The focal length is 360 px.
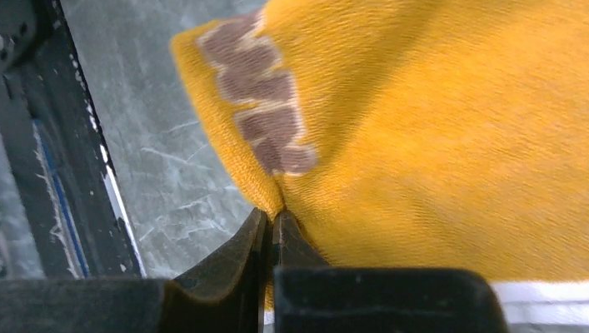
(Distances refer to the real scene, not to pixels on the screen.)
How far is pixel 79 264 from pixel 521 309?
0.857 ft

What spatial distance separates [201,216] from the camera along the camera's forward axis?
193 mm

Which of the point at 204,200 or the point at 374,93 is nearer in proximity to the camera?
the point at 374,93

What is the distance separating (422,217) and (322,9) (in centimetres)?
7.4

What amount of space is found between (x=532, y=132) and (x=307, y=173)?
0.237ft

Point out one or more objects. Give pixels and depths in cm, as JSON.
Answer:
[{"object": "cloth", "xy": [446, 123], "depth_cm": 11.4}]

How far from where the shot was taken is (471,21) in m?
0.106

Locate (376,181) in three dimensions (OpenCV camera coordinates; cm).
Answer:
(2.9, 0.5, 12.8)

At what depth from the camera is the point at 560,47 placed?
0.099 metres

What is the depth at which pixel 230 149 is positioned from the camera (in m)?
0.140

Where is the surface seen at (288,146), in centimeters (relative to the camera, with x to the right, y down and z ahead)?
(-0.2, -0.8, 13.4)

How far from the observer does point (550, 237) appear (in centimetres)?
10.4

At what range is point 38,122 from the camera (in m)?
0.256

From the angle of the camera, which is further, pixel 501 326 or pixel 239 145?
pixel 239 145

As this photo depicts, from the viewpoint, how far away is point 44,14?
0.235 meters

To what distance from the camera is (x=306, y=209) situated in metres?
0.142

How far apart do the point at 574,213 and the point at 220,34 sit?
122 mm

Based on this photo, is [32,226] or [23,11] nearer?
[23,11]
